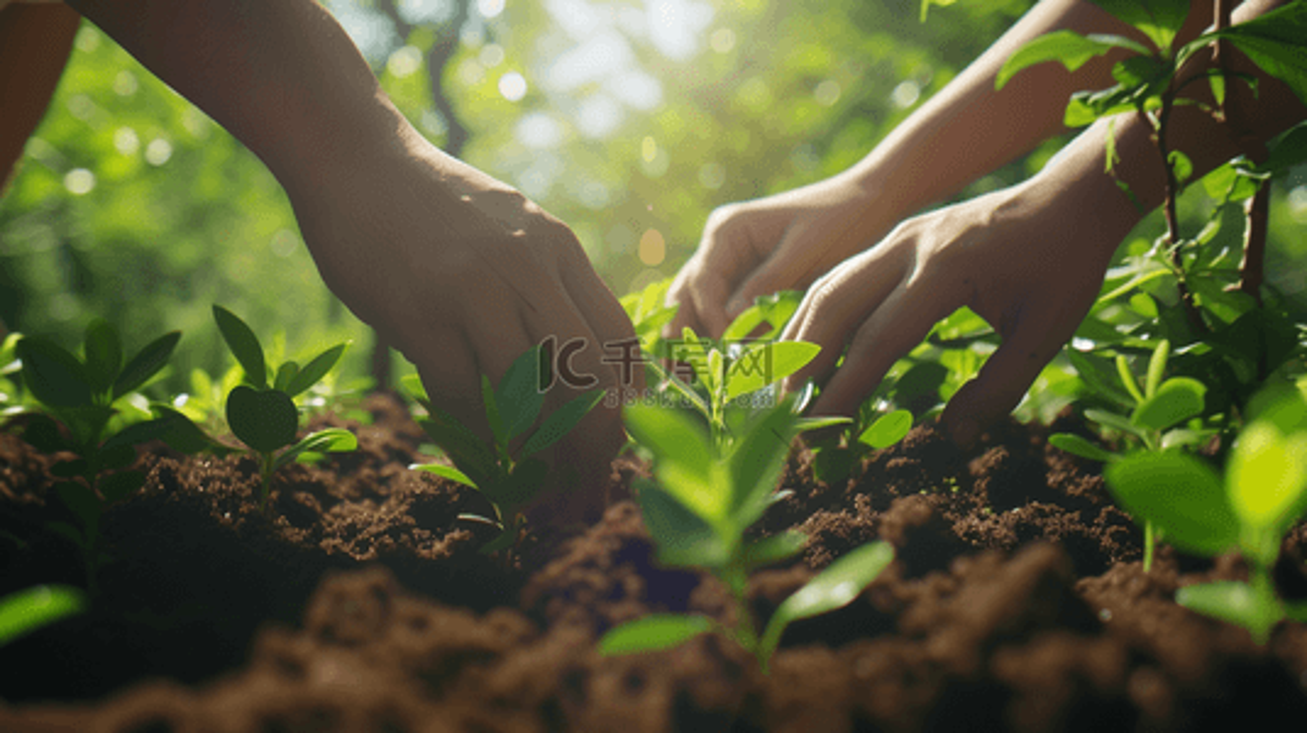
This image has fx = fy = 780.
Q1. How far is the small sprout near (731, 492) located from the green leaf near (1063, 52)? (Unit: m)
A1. 0.277 m

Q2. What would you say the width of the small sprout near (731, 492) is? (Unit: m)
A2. 0.099 m

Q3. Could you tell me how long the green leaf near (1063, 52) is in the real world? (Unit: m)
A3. 0.069 m

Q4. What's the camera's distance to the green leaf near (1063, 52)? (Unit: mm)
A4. 373 mm

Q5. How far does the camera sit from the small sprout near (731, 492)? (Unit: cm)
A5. 26.8 cm

